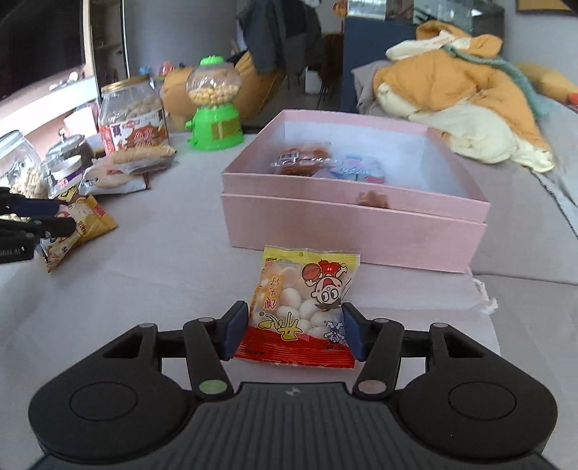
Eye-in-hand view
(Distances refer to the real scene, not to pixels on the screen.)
point-to-point distance the point at column 196, row 247–the point at column 251, row 193: 74 mm
farther from lens, the point at column 251, row 193 or the point at column 196, row 247: The point at column 196, row 247
the point at column 117, row 49 z-depth: 1580 mm
depth gap the point at column 300, row 22 vs the point at column 372, row 354: 972 mm
measured depth of the point at column 362, row 44: 1115 mm
